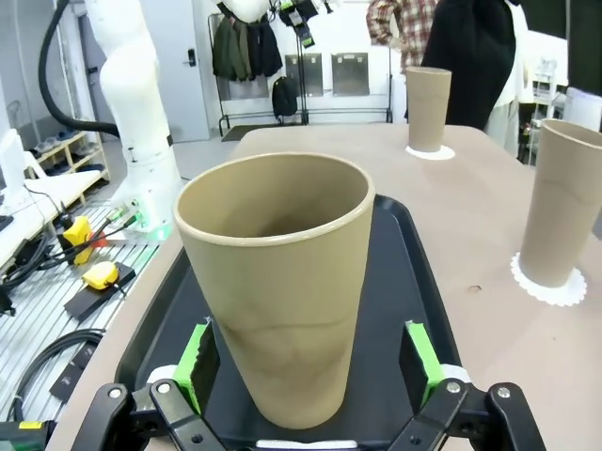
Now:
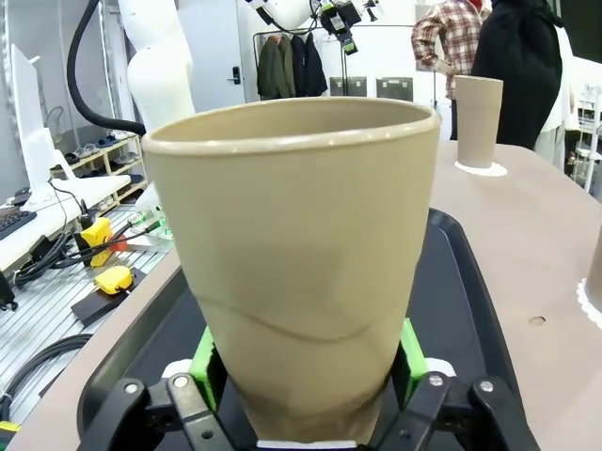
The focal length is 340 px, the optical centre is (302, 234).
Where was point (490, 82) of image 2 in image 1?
[439, 75]
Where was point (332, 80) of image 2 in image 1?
[287, 57]
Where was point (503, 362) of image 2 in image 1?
[442, 322]
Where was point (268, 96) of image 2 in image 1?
[224, 76]
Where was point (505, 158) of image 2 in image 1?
[454, 140]
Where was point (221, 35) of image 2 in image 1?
[175, 18]
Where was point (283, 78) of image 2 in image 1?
[238, 58]
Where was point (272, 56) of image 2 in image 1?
[227, 37]
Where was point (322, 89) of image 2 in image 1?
[277, 67]
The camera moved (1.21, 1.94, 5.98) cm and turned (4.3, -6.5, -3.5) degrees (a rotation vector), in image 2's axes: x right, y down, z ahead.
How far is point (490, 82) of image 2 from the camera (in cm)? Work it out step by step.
Same point in image 1: (439, 75)
Lens distortion: too large to triangulate
Depth ≈ 44.2 cm
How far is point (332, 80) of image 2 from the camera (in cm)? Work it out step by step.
Same point in image 1: (287, 57)
Lens distortion: too large to triangulate
Depth ≈ 351.5 cm
